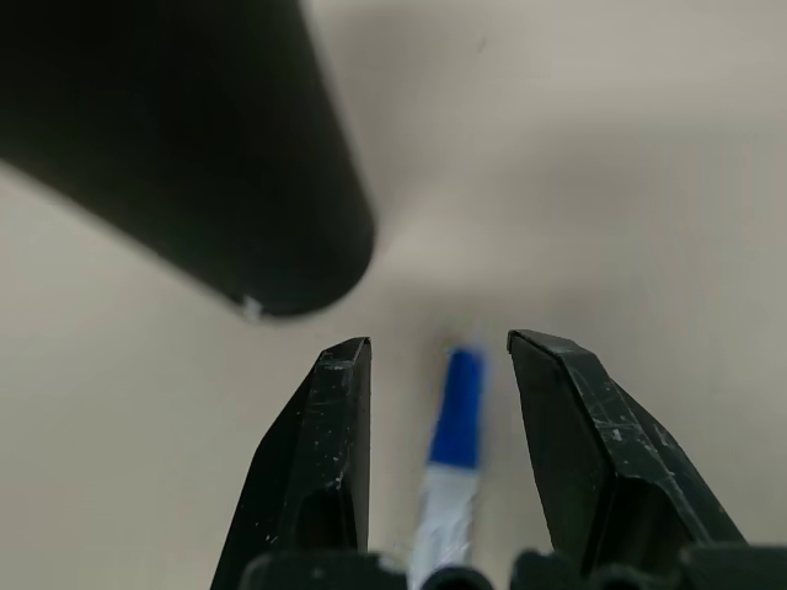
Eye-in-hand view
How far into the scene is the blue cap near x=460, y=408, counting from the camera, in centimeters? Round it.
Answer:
13 cm
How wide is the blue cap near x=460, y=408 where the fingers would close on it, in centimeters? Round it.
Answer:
1 cm
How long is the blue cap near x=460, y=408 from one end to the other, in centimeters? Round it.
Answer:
3 cm
